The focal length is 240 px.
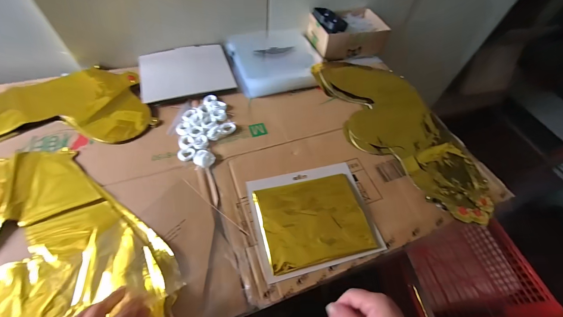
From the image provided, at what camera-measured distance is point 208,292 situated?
32.7cm

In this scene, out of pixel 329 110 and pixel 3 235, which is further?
pixel 329 110

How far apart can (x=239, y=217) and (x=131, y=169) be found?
0.21m

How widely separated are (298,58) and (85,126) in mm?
515

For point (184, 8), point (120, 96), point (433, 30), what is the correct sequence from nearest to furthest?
point (120, 96) → point (184, 8) → point (433, 30)

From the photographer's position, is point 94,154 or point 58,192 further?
point 94,154

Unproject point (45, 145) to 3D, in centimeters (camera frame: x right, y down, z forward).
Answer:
(-43.4, -2.4, 44.2)

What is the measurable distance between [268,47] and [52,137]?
0.51m

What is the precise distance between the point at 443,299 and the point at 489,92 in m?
1.41

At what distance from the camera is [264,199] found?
1.290 feet

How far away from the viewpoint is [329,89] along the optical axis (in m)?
0.55

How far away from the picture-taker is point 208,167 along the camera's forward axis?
0.43 m

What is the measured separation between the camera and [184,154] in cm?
43.8

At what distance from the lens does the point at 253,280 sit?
0.34 metres

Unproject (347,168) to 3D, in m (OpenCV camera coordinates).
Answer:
(0.124, 0.019, 0.456)

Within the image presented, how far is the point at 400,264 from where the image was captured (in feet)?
1.92

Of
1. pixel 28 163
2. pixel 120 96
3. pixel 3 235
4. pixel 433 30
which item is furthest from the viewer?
pixel 433 30

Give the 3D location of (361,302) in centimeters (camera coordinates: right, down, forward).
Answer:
(10.2, 18.3, 30.6)

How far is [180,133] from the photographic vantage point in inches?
18.46

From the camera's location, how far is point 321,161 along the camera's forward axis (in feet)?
1.51

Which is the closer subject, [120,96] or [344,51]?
[120,96]

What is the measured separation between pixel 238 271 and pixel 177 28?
1.954 ft

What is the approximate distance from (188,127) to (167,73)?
0.587ft
